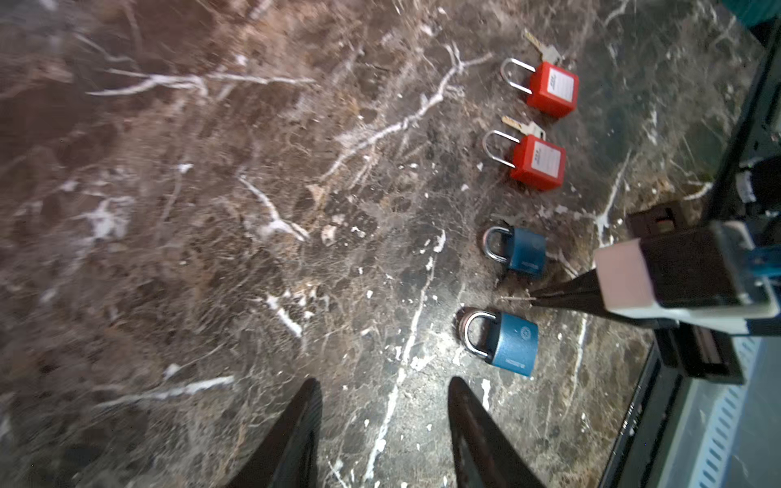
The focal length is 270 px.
### From which side should air be blown at the red padlock near (554, 85) to move it away from the photo's middle, left or right?
Left

### I want a half-size crop that includes the blue padlock near (511, 341). Which half do I discard, right or left?
Left

